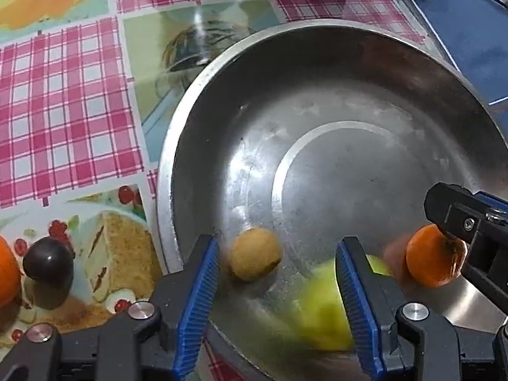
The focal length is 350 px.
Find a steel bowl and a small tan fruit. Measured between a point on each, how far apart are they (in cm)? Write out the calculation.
Steel bowl: at (211, 115), depth: about 18.2 cm
Small tan fruit: at (254, 254), depth: about 15.9 cm
Offset in the image plane: about 7.1 cm
Depth offset = 18.2 - 15.9 = 2.3 cm
Distance = sqrt(offset in the image plane^2 + depth offset^2) = sqrt(7.1^2 + 2.3^2) = 7.5 cm
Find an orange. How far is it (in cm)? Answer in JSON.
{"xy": [431, 256], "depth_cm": 17.0}
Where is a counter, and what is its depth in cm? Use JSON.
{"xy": [51, 104], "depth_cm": 18.4}
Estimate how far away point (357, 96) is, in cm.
23.5
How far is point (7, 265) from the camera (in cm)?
12.2
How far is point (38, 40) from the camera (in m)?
0.200
